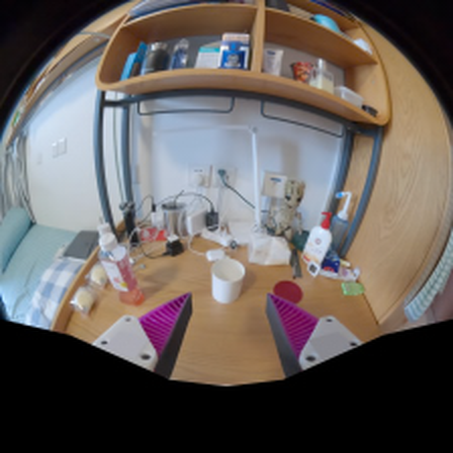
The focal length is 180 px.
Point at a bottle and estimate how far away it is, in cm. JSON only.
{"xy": [114, 257], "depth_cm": 29.2}
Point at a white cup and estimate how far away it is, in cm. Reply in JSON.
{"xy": [229, 274], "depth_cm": 43.2}
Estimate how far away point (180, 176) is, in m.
0.630
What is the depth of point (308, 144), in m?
0.558
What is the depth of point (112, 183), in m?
0.633
